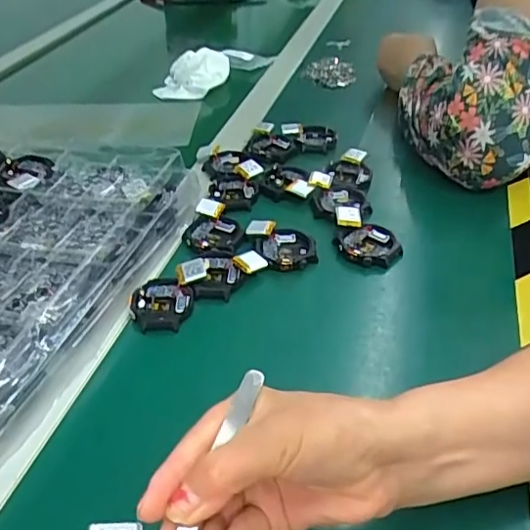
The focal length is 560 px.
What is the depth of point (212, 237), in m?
0.499
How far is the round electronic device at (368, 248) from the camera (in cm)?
48.5
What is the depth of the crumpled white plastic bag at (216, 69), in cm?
75.8
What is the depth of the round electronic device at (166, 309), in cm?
43.6
